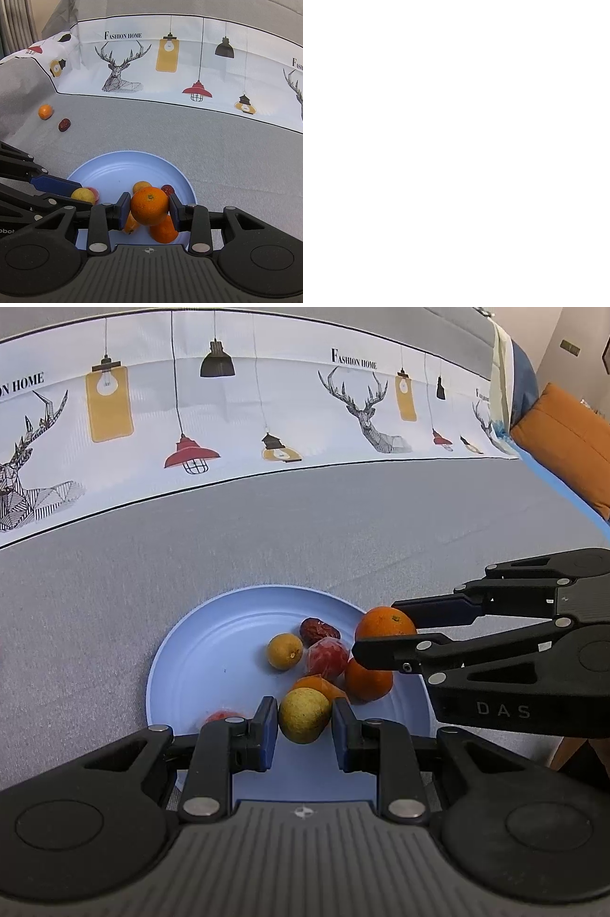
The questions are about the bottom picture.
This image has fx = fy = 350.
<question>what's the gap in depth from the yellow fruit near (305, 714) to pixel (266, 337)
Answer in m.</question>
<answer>0.294 m</answer>
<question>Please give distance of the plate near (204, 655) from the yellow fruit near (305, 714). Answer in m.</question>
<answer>0.130 m</answer>
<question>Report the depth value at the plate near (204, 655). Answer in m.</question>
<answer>0.250 m</answer>
